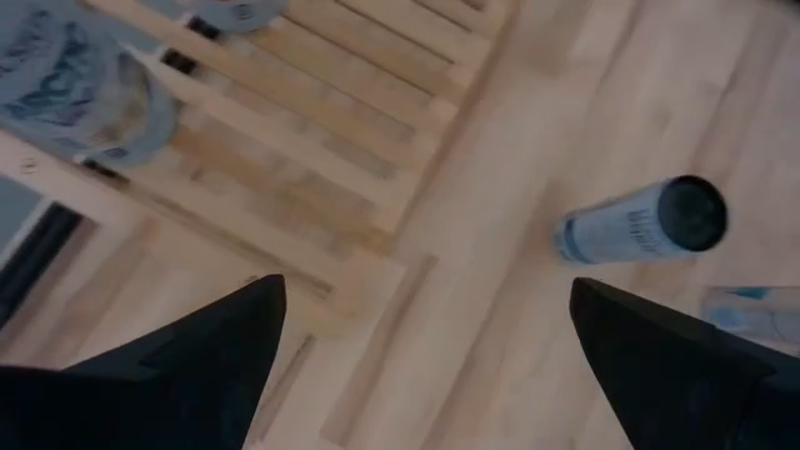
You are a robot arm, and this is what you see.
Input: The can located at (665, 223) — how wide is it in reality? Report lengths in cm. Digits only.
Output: 5.2
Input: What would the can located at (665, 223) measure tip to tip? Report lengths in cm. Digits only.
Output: 14.6
